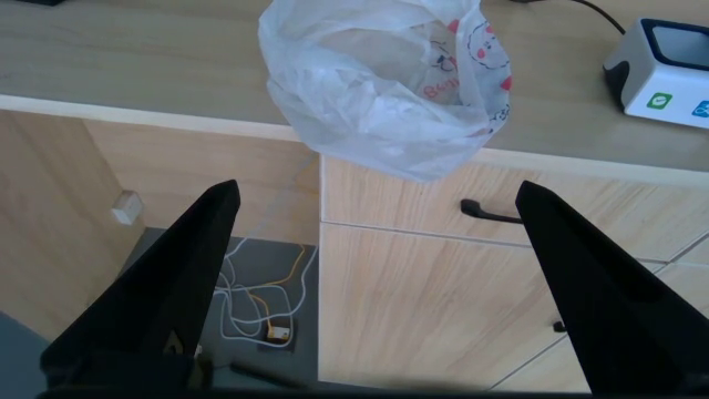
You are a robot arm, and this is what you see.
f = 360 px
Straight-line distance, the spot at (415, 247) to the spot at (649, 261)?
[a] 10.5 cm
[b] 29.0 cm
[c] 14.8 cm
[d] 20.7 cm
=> b
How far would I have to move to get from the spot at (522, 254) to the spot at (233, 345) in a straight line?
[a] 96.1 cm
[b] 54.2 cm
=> a
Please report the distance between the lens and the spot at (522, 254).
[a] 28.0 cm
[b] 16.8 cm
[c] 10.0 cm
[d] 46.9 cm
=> d
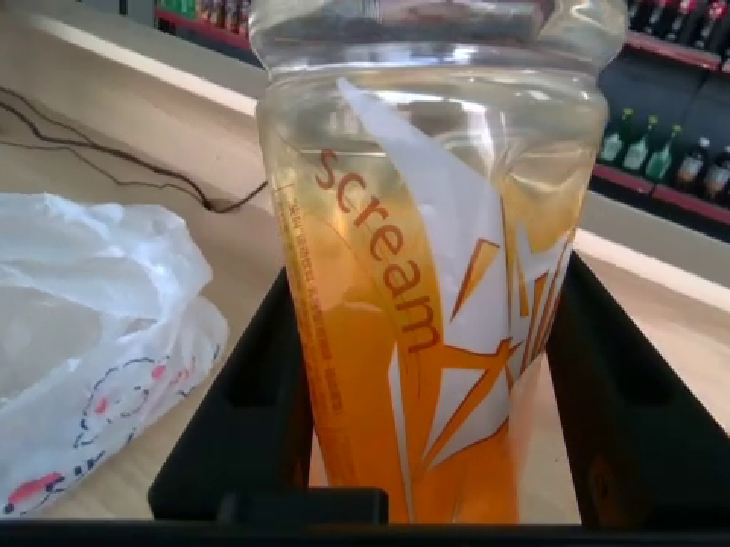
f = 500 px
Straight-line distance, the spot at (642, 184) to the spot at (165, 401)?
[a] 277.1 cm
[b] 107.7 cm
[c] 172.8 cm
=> c
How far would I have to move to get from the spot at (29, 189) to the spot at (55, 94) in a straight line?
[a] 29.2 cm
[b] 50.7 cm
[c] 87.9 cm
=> a
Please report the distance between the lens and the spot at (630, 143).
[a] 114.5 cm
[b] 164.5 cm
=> b
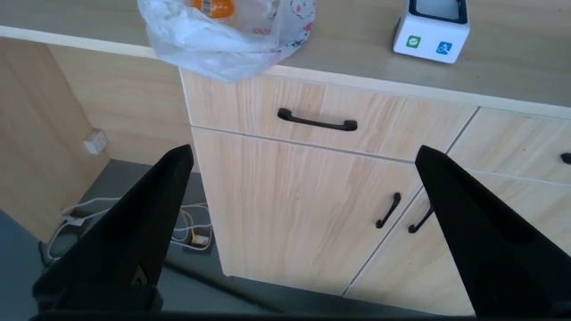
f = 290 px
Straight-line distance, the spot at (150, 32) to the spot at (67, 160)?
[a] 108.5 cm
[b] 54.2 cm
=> a
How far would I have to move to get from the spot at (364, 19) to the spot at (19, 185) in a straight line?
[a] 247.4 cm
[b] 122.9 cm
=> b
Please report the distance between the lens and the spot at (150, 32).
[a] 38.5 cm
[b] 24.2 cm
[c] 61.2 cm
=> a
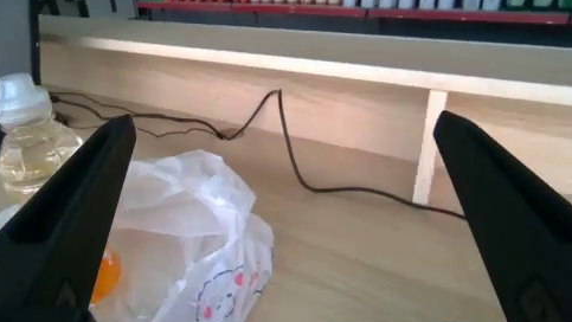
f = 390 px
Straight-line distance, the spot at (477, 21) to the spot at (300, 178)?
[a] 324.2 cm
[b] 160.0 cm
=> b
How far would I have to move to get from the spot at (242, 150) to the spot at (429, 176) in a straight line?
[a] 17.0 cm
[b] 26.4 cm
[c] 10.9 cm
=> b
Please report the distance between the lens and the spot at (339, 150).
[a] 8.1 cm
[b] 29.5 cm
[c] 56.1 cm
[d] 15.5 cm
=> c
